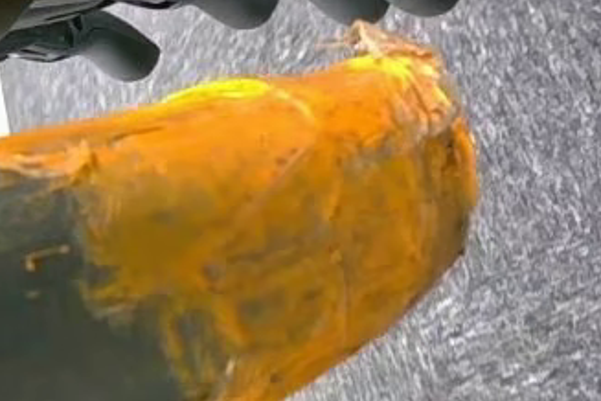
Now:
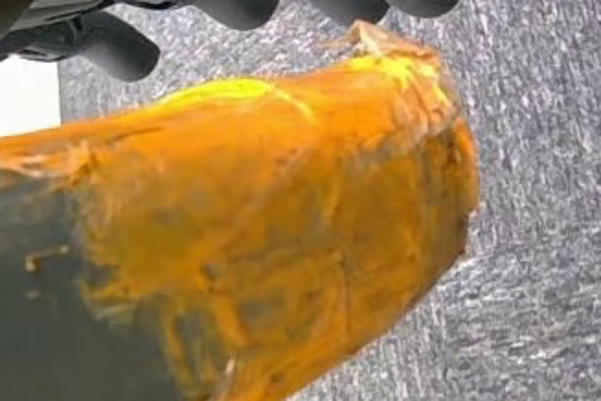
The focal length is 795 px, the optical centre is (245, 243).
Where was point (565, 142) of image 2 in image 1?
[516, 170]
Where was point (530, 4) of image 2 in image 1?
[461, 48]
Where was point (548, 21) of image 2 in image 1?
[479, 60]
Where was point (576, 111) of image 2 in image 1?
[520, 139]
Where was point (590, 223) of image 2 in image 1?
[554, 242]
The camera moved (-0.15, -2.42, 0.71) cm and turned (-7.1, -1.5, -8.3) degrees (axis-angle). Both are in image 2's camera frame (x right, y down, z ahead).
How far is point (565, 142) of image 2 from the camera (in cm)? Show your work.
Match in image 1: (516, 170)
Lens distortion: small
With the camera's turn undone = (516, 170) rotated by (7.1, 1.5, 8.3) degrees = (559, 111)
Shift in y = 111 - 142 = -31 px
Pixels from centre = 111 - 243 = -132 px
Depth = (focal length · move down - pixels from centre · move ahead) / shift = (795 · (-2.42) - (-132) · 0.71) / (-31) = (-1923.9 - (-93.72)) / (-31) = -1830.18 / (-31) = 59.0 cm
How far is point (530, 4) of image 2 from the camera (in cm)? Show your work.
Match in image 1: (461, 48)
Lens distortion: small
With the camera's turn undone = (461, 48) rotated by (7.1, 1.5, 8.3) degrees = (526, -25)
Shift in y = -25 - 4 = -29 px
Pixels from centre = -25 - 243 = -268 px
Depth = (focal length · move down - pixels from centre · move ahead) / shift = (795 · (-2.42) - (-268) · 0.71) / (-29) = (-1923.9 - (-190.28)) / (-29) = -1733.62 / (-29) = 59.8 cm
